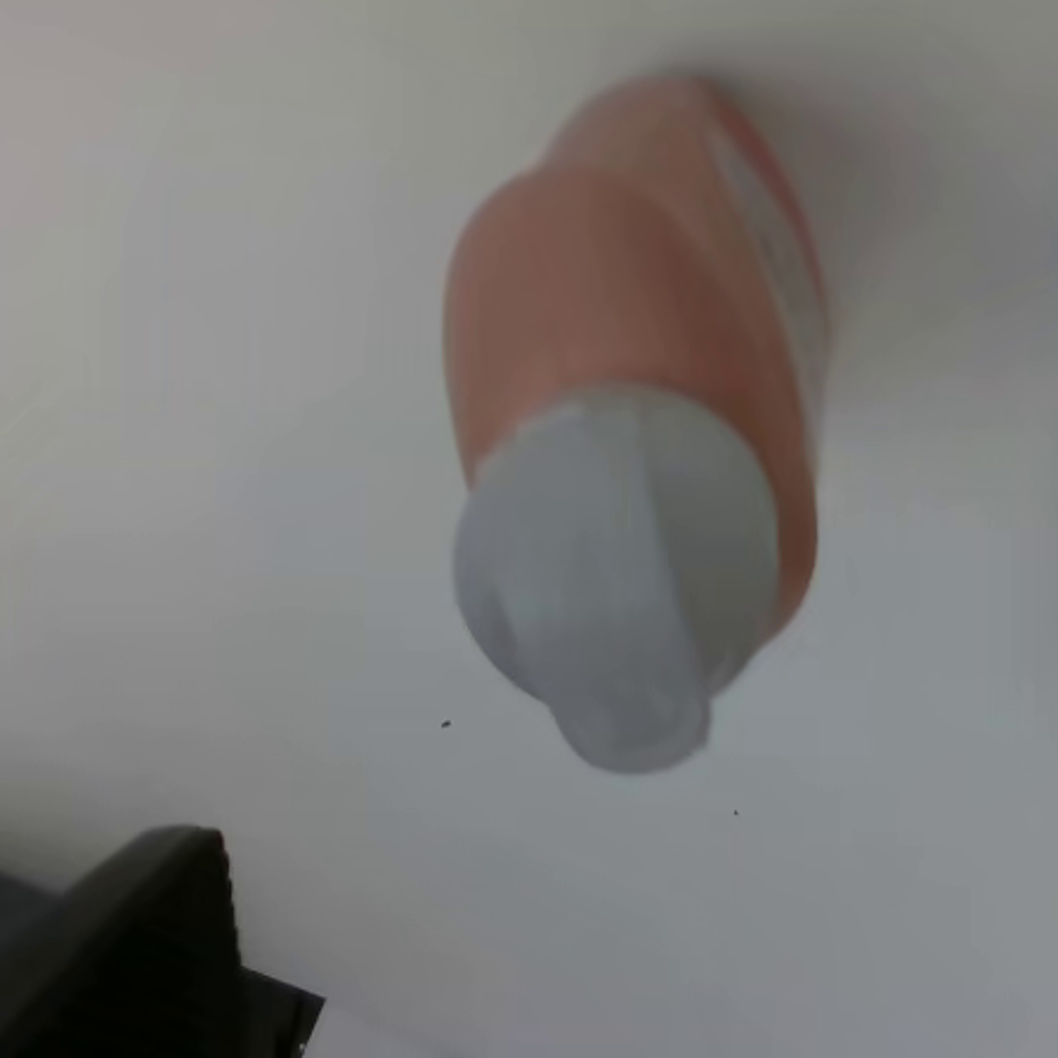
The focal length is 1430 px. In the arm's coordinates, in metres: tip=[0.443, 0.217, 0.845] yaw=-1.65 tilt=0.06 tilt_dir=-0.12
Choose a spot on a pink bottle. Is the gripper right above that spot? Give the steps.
Pink bottle: pixel (638, 331)
Where the gripper would land: (696, 437)
Gap right in the picture ≈ -0.008 m
Gap up in the picture ≈ 0.035 m
Picture right, in the arm's axes = (cos(yaw), sin(yaw)) = (cos(-1.65), sin(-1.65)) = (-0.079, -0.997)
Picture up, in the arm's axes = (-sin(yaw), cos(yaw)) = (0.997, -0.079)
Move = gap right * picture right + gap up * picture up = -0.008 * (-0.079, -0.997) + 0.035 * (0.997, -0.079) = (0.036, 0.005) m
New position = tip + move = (0.443, 0.217) + (0.036, 0.005) = (0.479, 0.222) m
Length of the move = sqrt(0.036^2 + 0.005^2) = 0.036 m
Lined up (within 0.02 m)? 0.036 >= 0.02, so no
